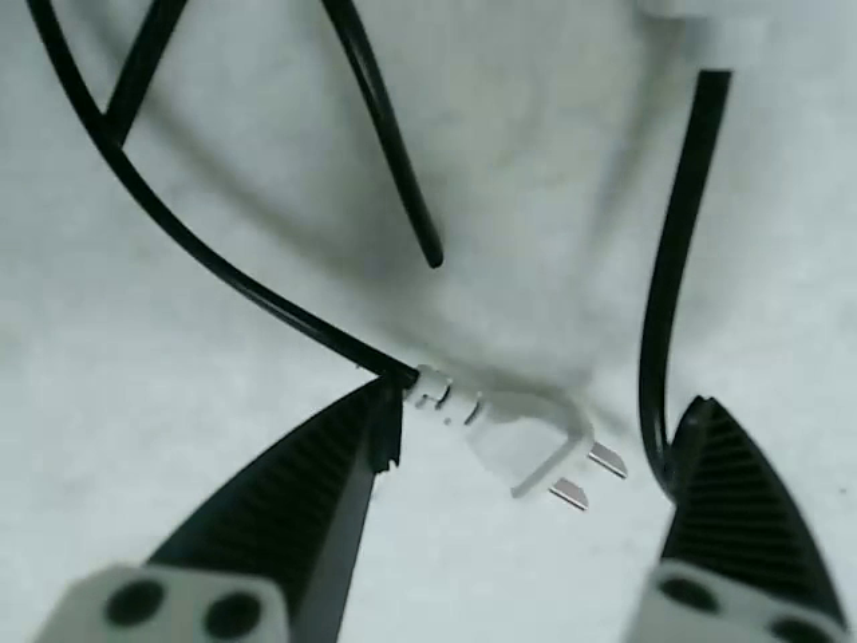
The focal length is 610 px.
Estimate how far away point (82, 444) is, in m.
0.144
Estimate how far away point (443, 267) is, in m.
0.127
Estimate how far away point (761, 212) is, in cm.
12.5
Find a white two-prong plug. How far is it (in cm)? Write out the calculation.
Position in the image: (530, 441)
Endpoints: (504, 482), (527, 394)
Size in pixels = √((527 − 504)² + (482 − 394)²) = 91 px
Real size ≈ 2.2 cm
Distance = focal length × real size ÷ size in pixels = 610 × 2.2 ÷ 91 = 14.7 cm
